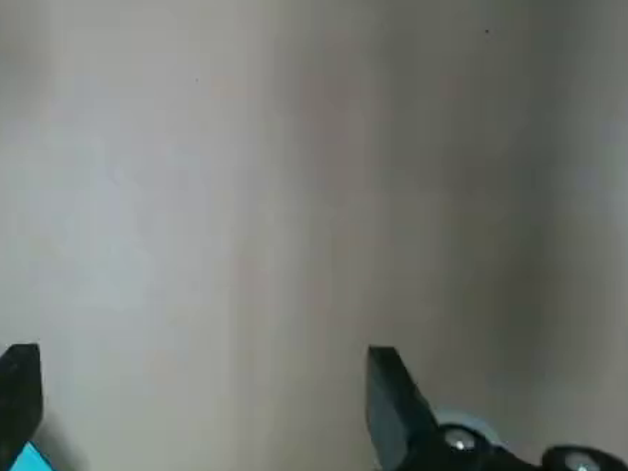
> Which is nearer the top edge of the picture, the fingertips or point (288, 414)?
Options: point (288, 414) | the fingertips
the fingertips
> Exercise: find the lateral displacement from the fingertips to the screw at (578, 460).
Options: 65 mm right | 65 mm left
65 mm right
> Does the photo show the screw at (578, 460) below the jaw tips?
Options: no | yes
yes
